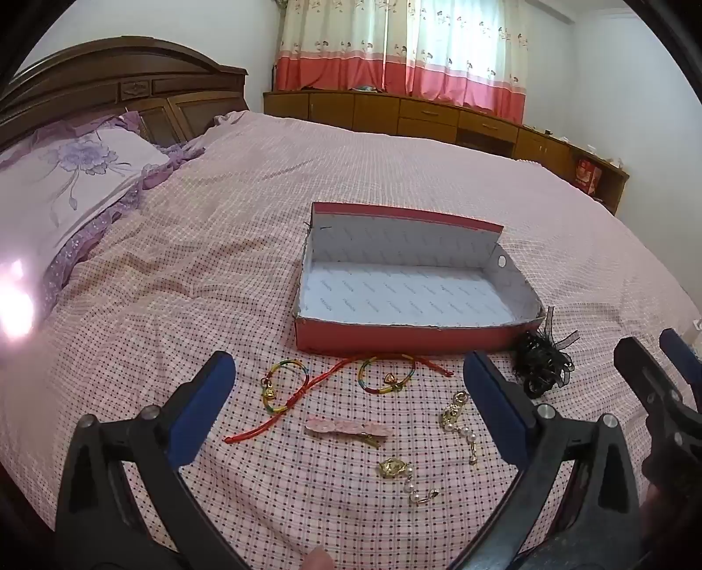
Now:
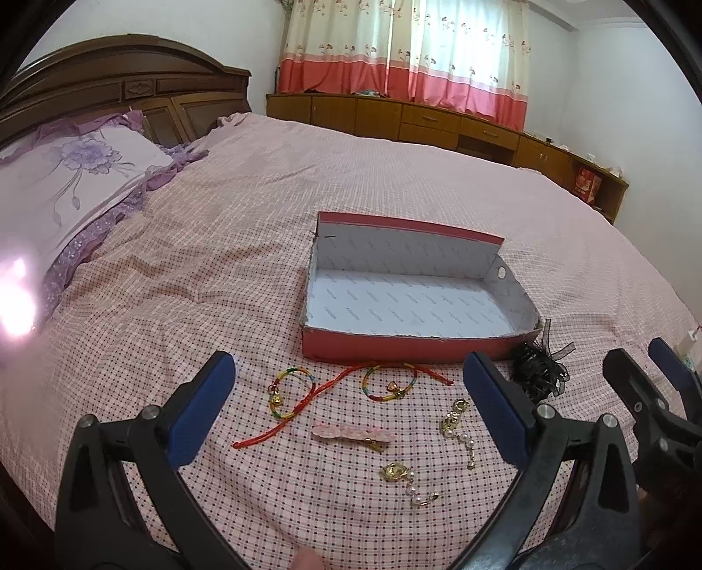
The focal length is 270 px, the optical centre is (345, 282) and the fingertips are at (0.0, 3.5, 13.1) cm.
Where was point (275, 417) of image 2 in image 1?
[268, 411]
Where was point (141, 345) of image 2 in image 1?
[136, 341]
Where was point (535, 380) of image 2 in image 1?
[538, 371]
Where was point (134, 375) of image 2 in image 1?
[128, 371]
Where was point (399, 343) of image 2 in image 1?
[395, 333]
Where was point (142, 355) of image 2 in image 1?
[136, 351]
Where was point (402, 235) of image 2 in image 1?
[399, 225]
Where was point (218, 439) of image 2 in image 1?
[210, 434]
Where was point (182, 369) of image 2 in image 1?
[175, 363]
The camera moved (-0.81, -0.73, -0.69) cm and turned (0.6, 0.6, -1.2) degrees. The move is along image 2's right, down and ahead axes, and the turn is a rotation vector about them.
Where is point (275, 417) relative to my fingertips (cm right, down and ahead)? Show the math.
Match in image 1: (268, 411)
Lens distortion: too large to triangulate
Depth by eye: about 19.5 cm
Right of the camera: about -5.7 cm
Down from the camera: about 11.0 cm
From the fingertips = (right, down, depth) - fingertips = (-5.7, 11.0, 19.5) - (0.0, 3.5, 13.1) = (-5.7, 7.5, 6.4) cm
Between the fingers? no
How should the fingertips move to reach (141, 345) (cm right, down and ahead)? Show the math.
Match in image 1: (136, 341)
Lens distortion: too large to triangulate
Depth by eye: about 21.8 cm
Right of the camera: about -21.4 cm
Down from the camera: about 6.6 cm
From the fingertips = (right, down, depth) - fingertips = (-21.4, 6.6, 21.8) - (0.0, 3.5, 13.1) = (-21.4, 3.1, 8.7) cm
Between the fingers? no
